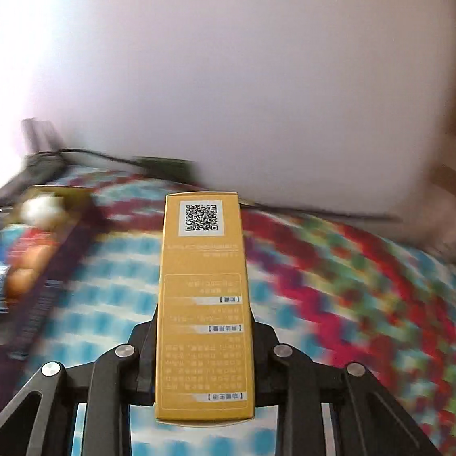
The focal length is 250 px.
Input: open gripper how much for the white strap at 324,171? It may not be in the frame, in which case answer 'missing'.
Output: missing
Input: How wide is the long mustard-yellow carton at 203,310, for grasping purposes? It may not be in the frame, in which case answer 'missing'.
Output: I'd say 0.030 m.
